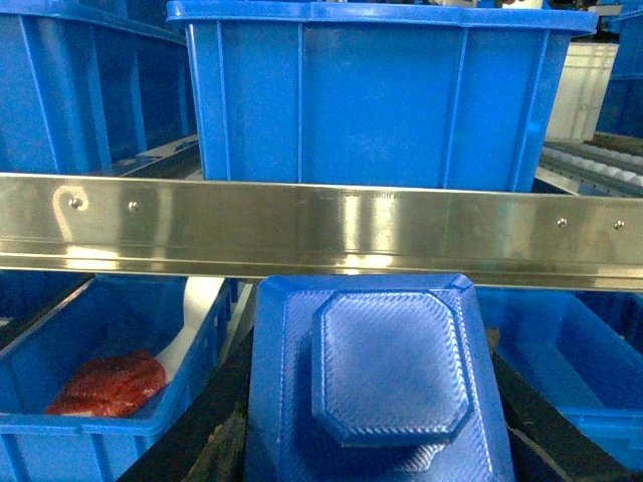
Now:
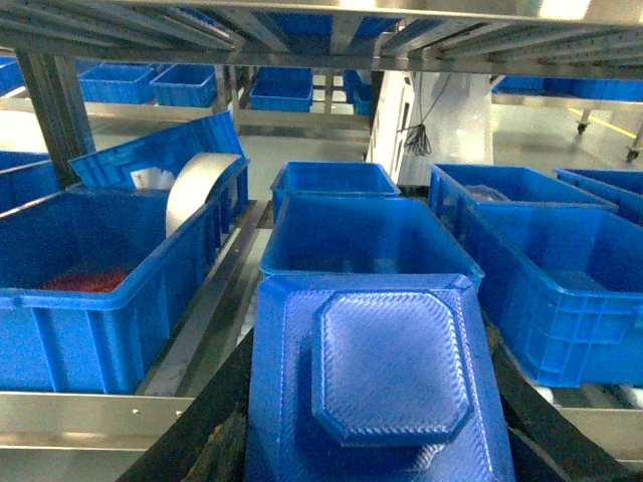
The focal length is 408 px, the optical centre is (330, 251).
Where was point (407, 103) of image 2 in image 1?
hidden
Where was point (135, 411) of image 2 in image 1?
out of view
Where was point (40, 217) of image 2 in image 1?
[76, 309]
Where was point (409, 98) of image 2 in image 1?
hidden
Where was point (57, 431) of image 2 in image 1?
out of view
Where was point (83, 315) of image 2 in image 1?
[130, 440]
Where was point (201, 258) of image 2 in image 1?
[216, 345]
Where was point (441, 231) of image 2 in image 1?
hidden
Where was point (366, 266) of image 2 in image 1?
hidden
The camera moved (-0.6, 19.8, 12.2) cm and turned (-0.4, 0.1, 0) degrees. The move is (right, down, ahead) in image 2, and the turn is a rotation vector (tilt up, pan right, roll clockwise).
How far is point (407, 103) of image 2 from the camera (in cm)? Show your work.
In image 1: hidden, so can't triangulate
Depth ~ 162.8 cm
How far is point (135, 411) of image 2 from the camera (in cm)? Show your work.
In image 1: out of view, so can't triangulate
Depth ~ 53.5 cm
